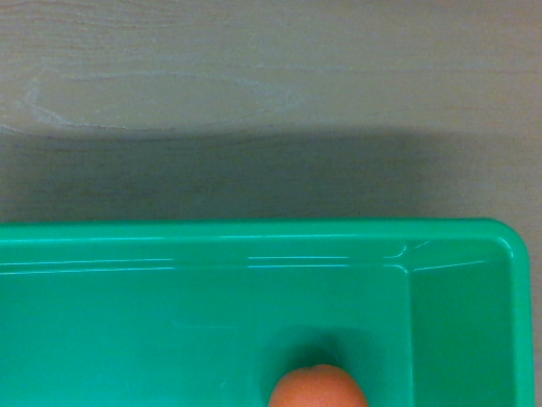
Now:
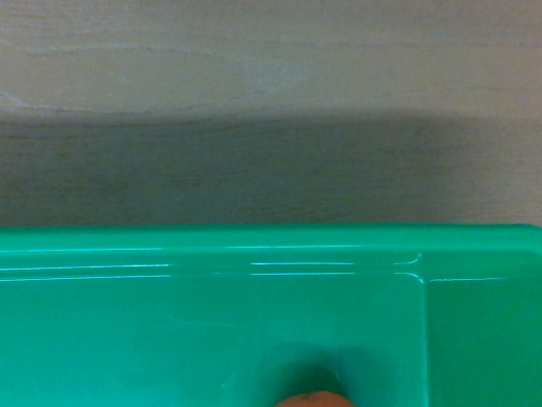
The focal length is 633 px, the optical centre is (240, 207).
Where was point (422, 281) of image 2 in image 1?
[406, 271]
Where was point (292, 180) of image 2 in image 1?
[296, 186]
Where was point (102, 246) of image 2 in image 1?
[148, 237]
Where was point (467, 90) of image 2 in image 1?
[443, 109]
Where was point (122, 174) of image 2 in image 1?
[151, 181]
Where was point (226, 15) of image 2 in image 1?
[239, 46]
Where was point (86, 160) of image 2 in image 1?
[121, 170]
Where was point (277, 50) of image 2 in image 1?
[282, 76]
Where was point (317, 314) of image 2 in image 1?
[318, 301]
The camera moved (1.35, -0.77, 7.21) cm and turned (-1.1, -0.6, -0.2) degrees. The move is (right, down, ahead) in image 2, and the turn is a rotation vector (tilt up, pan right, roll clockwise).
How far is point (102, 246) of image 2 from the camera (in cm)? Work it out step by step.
Same point in image 1: (148, 237)
Lens distortion: small
With the camera's turn undone = (148, 237) rotated by (1.1, 0.6, 0.2) degrees = (155, 224)
Disparity in x = 155 - 102 = 53 px
Pixels from centre = 155 - 240 = -85 px
Depth = (focal length * move right - pixels from centre * move ahead) / disparity = (633 * 1.35 - (-85) * 7.21) / 53 = (854.55 - (-612.85)) / 53 = 1467.4 / 53 = 27.7 cm
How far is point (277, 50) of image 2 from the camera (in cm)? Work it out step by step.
Same point in image 1: (282, 76)
Lens distortion: small
With the camera's turn undone = (282, 76) rotated by (1.1, 0.6, 0.2) degrees = (289, 63)
Disparity in y = 63 - 50 = 13 px
Pixels from centre = 63 - 207 = -144 px
Depth = (focal length * move down - pixels from centre * move ahead) / disparity = (633 * (-0.77) - (-144) * 7.21) / 13 = (-487.41 - (-1038.24)) / 13 = 550.83 / 13 = 42.4 cm
